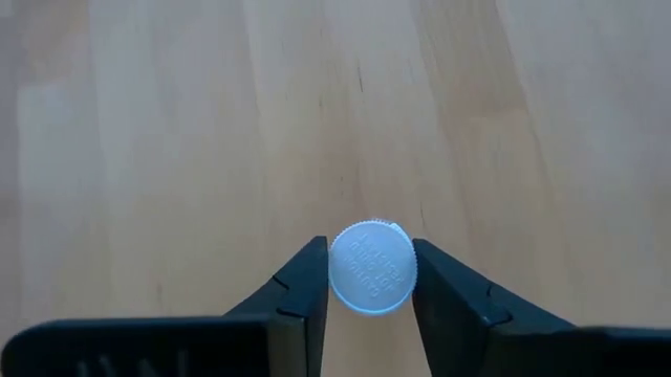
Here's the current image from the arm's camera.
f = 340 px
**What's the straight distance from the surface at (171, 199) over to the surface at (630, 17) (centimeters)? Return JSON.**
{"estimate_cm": 26.5}

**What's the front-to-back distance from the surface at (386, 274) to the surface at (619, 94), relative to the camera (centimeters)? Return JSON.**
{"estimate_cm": 8.2}

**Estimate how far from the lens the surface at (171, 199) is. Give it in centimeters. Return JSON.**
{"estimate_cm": 18.0}

